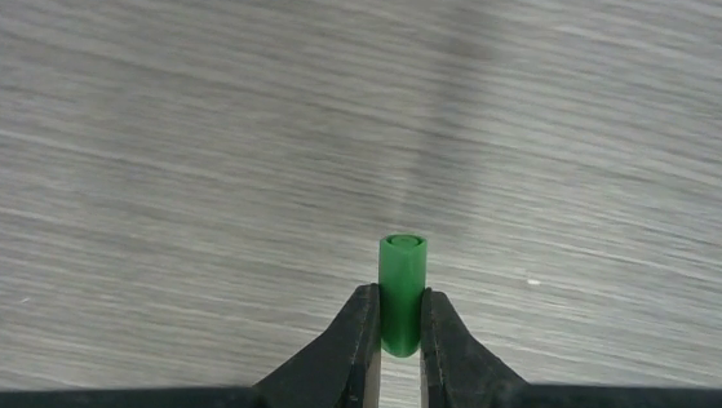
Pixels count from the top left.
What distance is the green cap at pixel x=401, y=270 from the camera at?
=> 138 mm or so.
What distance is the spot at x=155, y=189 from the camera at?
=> 173 mm or so.
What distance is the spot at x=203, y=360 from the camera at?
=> 194 mm or so.
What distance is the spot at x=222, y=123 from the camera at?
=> 165 mm or so.
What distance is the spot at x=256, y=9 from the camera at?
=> 154 mm or so.
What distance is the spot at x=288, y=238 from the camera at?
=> 177 mm or so.
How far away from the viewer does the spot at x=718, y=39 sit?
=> Close to 150 mm.
